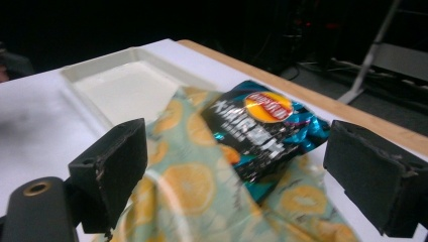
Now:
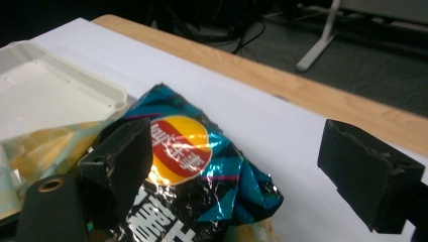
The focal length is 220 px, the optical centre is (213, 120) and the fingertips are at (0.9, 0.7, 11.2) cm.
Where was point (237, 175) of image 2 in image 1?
[308, 121]
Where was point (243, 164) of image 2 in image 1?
[312, 117]
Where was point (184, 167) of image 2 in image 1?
[275, 115]
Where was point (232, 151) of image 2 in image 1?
[305, 110]
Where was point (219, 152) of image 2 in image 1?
[297, 110]
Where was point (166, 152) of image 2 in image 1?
[265, 107]
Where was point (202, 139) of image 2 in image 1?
[287, 103]
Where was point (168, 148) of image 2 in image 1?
[267, 105]
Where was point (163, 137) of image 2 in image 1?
[263, 99]
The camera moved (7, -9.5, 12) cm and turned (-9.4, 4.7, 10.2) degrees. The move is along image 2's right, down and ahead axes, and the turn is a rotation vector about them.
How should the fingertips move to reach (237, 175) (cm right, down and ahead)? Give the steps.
Same point in image 1: (308, 121)
Lens distortion: small
Corrected for the turn = (308, 121) rotated by (9.4, -4.7, -10.2) degrees = (284, 70)
Shift in y = 70 - 175 = -105 px
Pixels from centre = 70 - 120 = -50 px
Depth = (focal length * move down - pixels from centre * move ahead) / shift = (220 * (-9.5) - (-50) * 12) / (-105) = (-2090 - (-600)) / (-105) = -1490 / (-105) = 14.2 cm
Right of the camera = (x - centre x) * depth / focal length = (237 - 213) * 14.2 / 220 = 1.5 cm
Down from the camera = (y - centre y) * depth / focal length = (175 - 120) * 14.2 / 220 = 3.5 cm
From the fingertips = (right, down, depth) - fingertips = (1.5, 3.5, 14.2) - (0.9, 0.7, 11.2) = (0.6, 2.8, 3.0) cm
Would closing now pinch that exact spot? no
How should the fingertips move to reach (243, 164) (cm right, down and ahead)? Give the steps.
Same point in image 1: (312, 117)
Lens distortion: small
Corrected for the turn = (312, 117) rotated by (9.4, -4.7, -10.2) degrees = (288, 65)
Shift in y = 65 - 164 = -99 px
Pixels from centre = 65 - 120 = -55 px
Depth = (focal length * move down - pixels from centre * move ahead) / shift = (220 * (-9.5) - (-55) * 12) / (-99) = (-2090 - (-660)) / (-99) = -1430 / (-99) = 14.4 cm
Right of the camera = (x - centre x) * depth / focal length = (243 - 213) * 14.4 / 220 = 2.0 cm
Down from the camera = (y - centre y) * depth / focal length = (164 - 120) * 14.4 / 220 = 2.9 cm
From the fingertips = (right, down, depth) - fingertips = (2.0, 2.9, 14.4) - (0.9, 0.7, 11.2) = (1.1, 2.2, 3.2) cm
Would closing now pinch that exact spot? no
